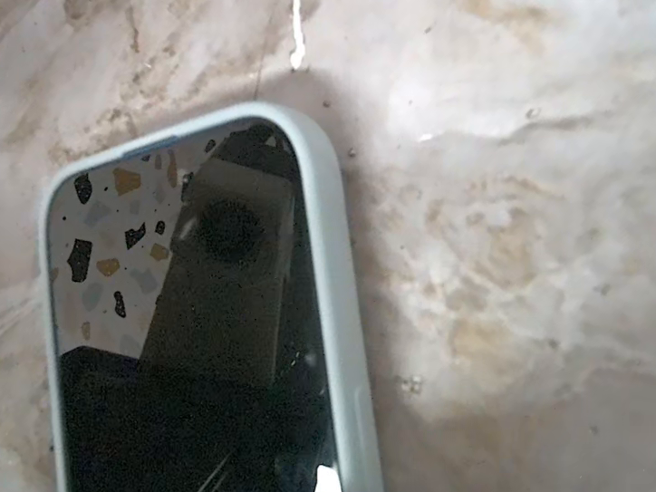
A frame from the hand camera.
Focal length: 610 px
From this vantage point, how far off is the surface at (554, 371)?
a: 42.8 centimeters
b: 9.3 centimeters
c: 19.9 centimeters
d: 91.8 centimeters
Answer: b
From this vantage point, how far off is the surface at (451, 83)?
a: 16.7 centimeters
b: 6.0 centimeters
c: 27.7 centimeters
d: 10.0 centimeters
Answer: d
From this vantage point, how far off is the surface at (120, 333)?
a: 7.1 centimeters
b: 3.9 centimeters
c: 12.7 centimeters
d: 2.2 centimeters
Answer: c
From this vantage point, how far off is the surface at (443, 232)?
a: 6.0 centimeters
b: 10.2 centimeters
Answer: b
